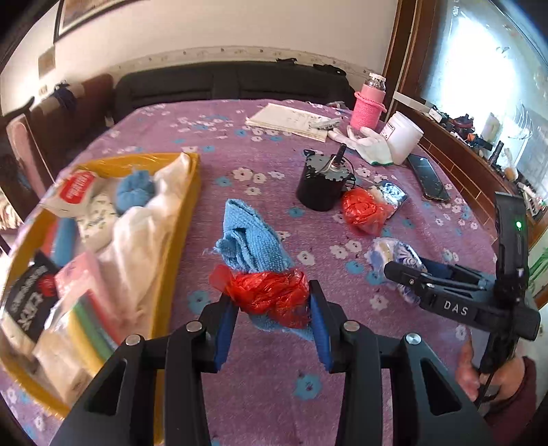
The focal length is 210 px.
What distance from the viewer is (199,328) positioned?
7.5cm

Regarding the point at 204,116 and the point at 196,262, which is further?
the point at 204,116

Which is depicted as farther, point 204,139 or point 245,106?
point 245,106

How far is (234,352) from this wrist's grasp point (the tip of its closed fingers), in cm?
7.0

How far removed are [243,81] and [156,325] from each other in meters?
1.51

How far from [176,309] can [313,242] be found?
0.16 metres

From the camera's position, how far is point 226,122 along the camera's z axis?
0.45 m

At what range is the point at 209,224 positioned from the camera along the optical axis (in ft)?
0.76

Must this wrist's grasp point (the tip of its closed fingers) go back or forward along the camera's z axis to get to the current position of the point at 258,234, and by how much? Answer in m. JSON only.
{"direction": "back", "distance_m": 0.029}

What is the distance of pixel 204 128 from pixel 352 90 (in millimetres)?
1436

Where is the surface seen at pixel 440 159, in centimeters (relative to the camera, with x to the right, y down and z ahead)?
(86.9, -37.2, 78.9)

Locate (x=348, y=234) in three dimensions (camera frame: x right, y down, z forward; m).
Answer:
(0.093, 0.005, 0.248)

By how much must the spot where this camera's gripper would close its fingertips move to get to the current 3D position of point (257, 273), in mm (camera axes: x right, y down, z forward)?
(-7, -15, -31)

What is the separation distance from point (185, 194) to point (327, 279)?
0.547 feet

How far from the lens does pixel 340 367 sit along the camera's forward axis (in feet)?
0.20

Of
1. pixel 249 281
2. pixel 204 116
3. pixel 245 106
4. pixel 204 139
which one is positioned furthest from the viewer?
pixel 245 106

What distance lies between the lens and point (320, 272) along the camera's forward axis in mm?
207

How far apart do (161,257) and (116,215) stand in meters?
0.09

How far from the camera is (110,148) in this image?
1.103 ft

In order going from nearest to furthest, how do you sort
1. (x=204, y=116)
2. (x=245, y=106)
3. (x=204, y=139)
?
(x=204, y=139) → (x=204, y=116) → (x=245, y=106)

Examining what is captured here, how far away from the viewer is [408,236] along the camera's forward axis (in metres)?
0.26

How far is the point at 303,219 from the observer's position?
10.12 inches

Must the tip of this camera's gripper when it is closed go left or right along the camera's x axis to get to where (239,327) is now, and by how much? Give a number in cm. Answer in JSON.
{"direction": "left", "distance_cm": 2.8}

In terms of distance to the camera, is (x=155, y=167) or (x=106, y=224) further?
(x=155, y=167)

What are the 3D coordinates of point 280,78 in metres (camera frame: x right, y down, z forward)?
(0.053, -1.063, 1.191)

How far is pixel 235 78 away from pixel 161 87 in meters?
0.53

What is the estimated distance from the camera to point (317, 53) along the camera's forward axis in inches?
47.35
